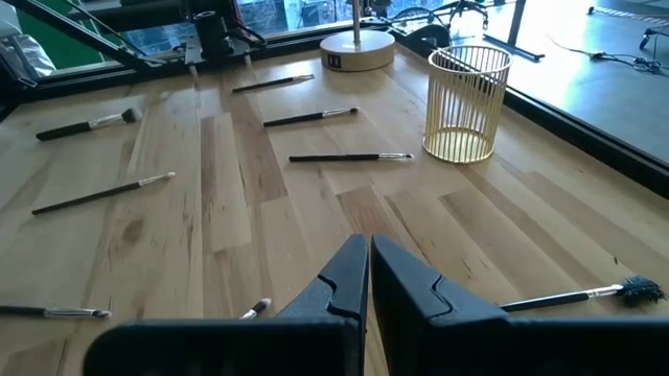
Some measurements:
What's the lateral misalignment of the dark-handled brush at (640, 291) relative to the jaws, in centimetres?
19.4 centimetres right
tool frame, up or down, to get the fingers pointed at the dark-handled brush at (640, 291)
down
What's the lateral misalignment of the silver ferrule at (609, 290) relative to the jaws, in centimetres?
17.7 centimetres right
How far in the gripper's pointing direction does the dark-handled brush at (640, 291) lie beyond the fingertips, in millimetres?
95 millimetres
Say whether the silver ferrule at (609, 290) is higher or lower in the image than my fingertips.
lower
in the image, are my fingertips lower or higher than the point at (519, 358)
higher
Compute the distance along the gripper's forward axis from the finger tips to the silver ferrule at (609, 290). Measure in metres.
0.099 metres
